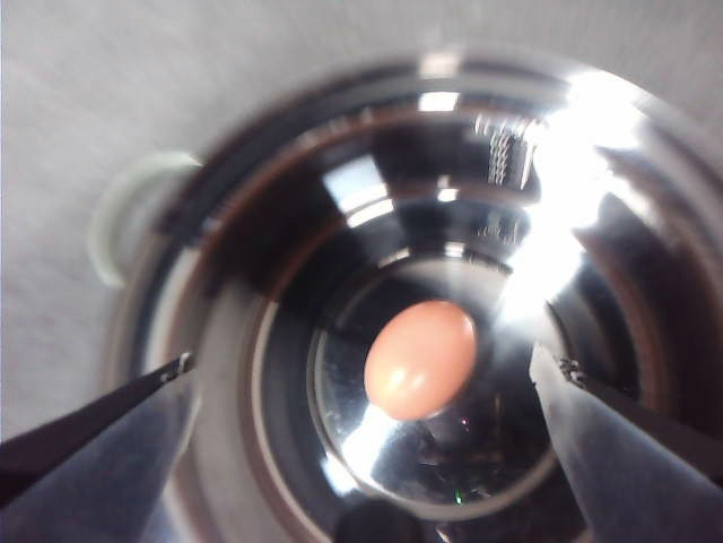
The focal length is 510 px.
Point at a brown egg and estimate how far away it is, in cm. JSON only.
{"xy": [420, 359], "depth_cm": 21.0}
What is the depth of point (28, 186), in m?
0.40
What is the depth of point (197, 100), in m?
0.40
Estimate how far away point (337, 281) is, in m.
0.28
